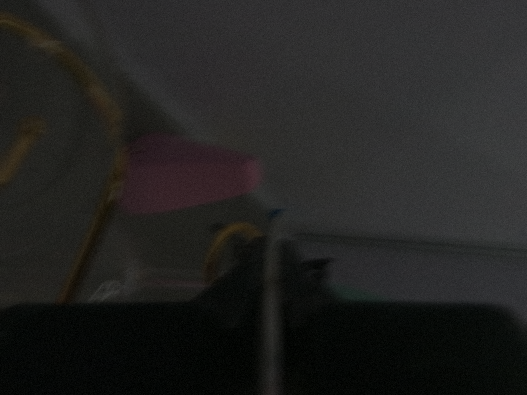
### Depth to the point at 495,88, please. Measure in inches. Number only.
16.7

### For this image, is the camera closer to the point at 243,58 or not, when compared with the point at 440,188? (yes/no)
Yes

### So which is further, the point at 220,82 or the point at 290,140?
point at 290,140

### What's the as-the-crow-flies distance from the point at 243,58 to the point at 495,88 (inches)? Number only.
12.5

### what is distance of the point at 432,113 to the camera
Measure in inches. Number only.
19.2

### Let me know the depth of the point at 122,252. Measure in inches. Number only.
20.1

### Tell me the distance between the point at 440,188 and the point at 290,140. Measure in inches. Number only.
12.4

